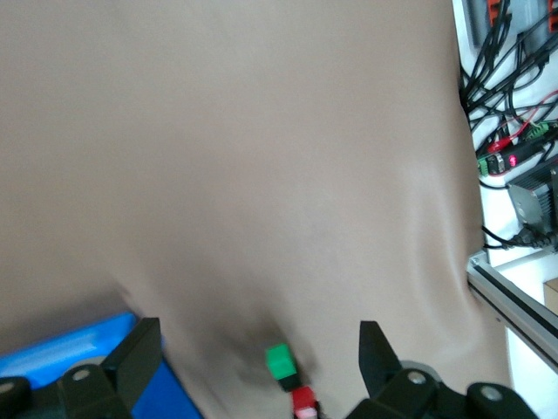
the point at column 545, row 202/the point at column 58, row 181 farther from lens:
The point at column 545, row 202
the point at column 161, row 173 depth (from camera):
41.9cm
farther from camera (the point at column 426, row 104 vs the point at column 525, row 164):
The point at column 525, row 164
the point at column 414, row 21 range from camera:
40.0cm
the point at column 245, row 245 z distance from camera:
46.5cm
